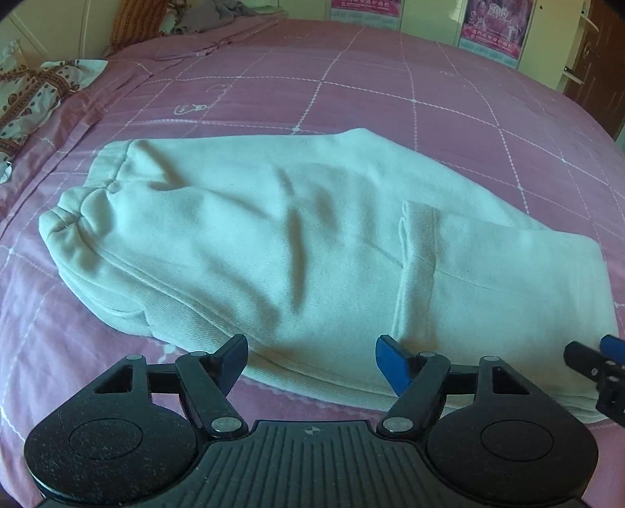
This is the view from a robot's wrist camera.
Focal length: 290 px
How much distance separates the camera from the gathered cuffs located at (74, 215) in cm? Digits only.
19.1
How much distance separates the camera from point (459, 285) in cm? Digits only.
19.6
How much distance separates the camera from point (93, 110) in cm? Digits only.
37.8
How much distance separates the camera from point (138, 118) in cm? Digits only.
36.7
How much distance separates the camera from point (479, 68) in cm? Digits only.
63.6
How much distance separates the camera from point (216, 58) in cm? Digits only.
48.9
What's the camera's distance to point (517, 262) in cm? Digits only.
21.7
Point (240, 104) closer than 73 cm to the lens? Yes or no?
Yes.
